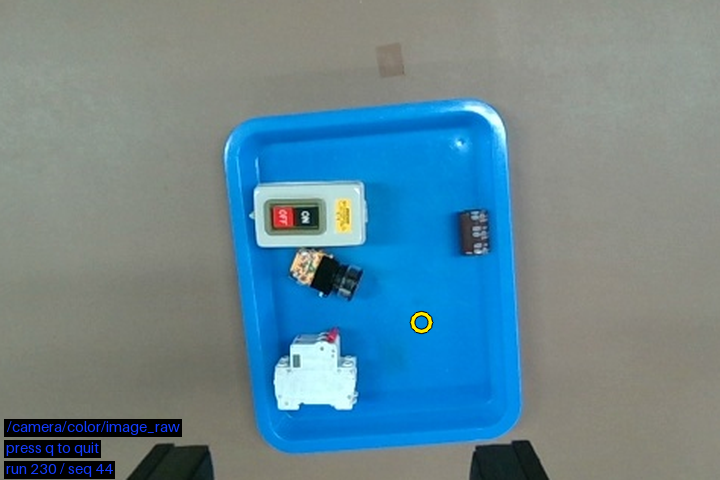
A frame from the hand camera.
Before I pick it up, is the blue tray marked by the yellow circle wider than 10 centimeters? Yes.
